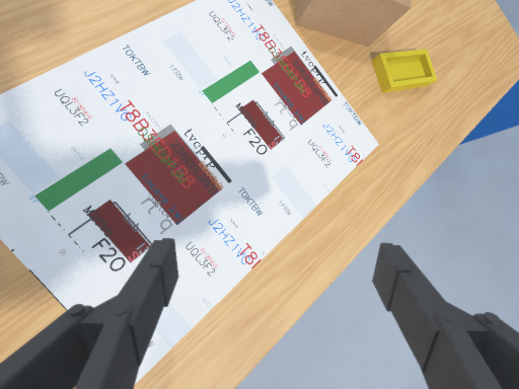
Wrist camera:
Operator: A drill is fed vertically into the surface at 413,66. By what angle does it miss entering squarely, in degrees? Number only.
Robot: 0
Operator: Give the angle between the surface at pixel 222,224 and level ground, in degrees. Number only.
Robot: 0
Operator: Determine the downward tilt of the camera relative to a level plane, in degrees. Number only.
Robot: 68
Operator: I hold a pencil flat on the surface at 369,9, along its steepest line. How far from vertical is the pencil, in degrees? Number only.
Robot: 0
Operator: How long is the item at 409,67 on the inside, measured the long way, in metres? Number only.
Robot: 0.06
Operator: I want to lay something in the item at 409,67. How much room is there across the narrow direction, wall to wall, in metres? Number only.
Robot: 0.03
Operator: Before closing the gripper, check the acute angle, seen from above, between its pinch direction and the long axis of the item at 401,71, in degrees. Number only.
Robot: 19
